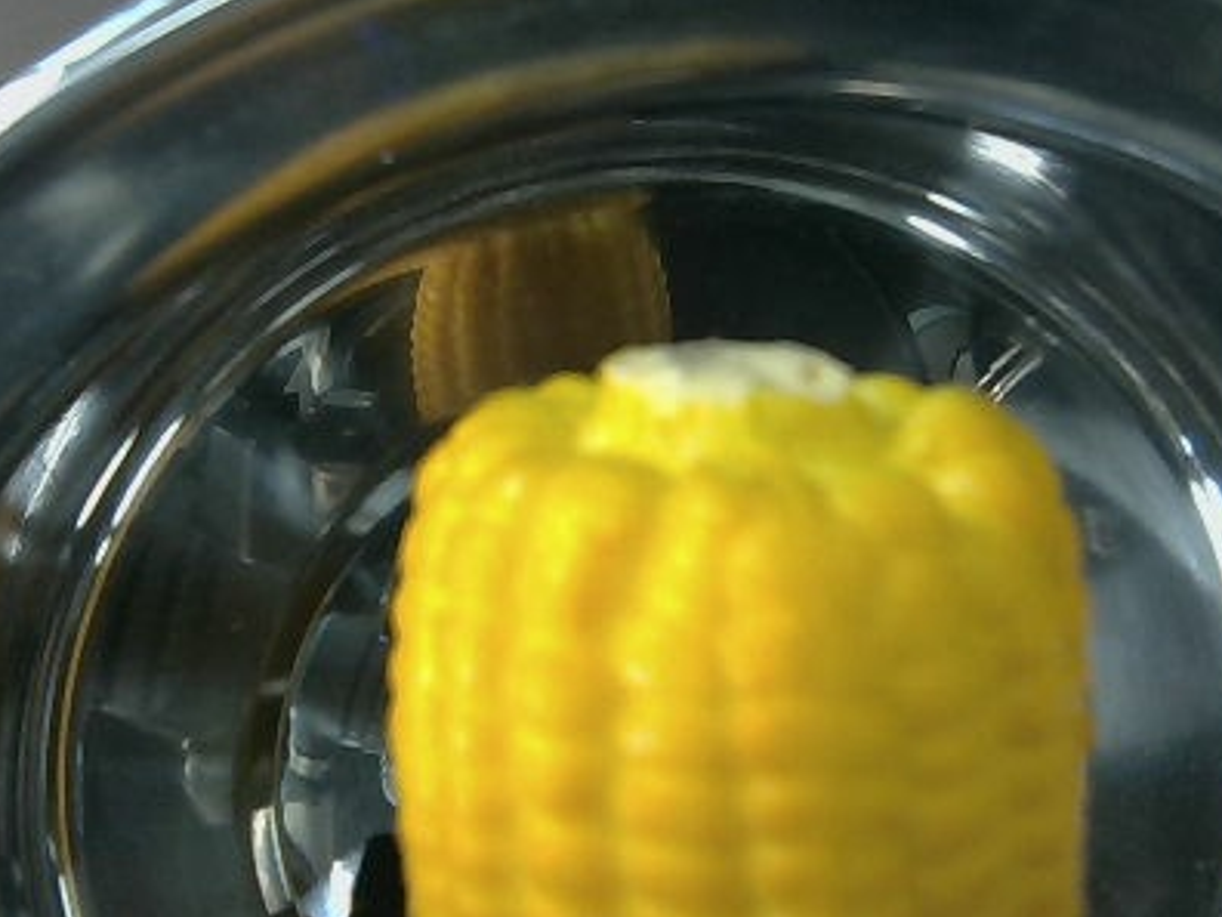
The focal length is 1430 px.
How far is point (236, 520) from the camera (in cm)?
20.7
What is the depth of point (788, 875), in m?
0.103
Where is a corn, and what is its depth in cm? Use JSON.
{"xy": [745, 727], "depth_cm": 10.3}
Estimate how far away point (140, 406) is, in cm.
18.3
